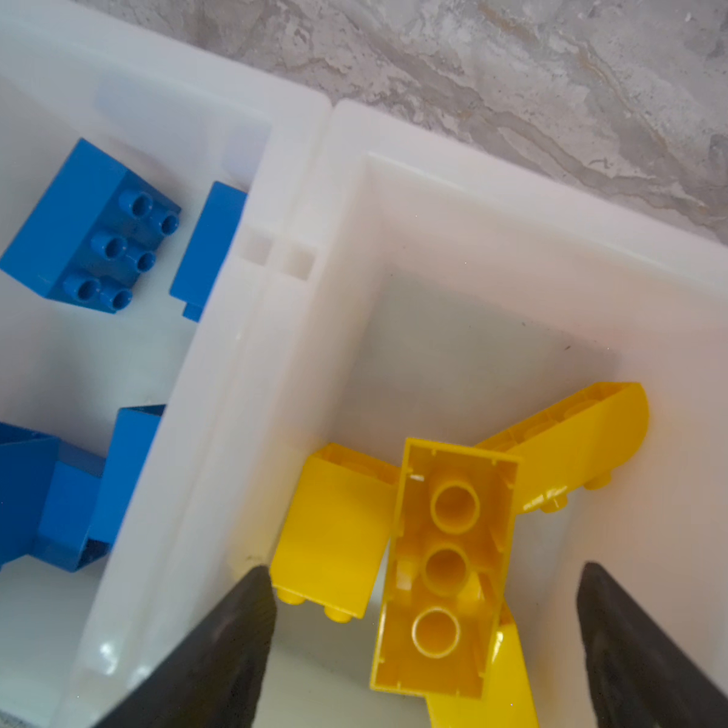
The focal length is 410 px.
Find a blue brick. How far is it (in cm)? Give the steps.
Pixel: (101, 221)
Edges: (52, 299), (135, 174)
Size in the image = √((135 − 52)² + (299 − 174)²) = 150 px
Real size ≈ 4.7 cm
Depth = focal length × real size / size in the image = 410 × 4.7 / 150 = 12.8 cm
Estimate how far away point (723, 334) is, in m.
0.10
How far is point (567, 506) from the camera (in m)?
0.16
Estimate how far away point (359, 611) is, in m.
0.12
